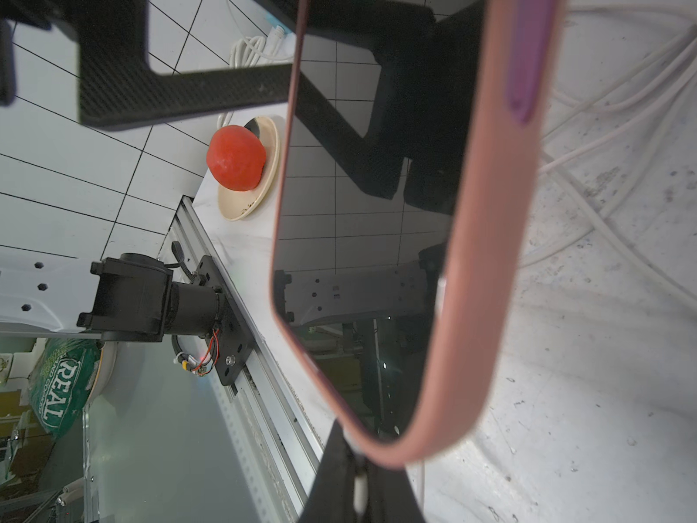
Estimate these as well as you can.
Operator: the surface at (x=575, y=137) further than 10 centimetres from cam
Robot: Yes.
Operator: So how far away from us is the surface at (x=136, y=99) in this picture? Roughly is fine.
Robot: 7 centimetres.
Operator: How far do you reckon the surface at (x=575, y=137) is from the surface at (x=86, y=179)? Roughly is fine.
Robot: 70 centimetres.
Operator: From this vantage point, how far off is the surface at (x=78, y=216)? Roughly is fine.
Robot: 54 centimetres.
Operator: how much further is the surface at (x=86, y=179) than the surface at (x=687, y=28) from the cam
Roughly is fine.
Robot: 37 centimetres.
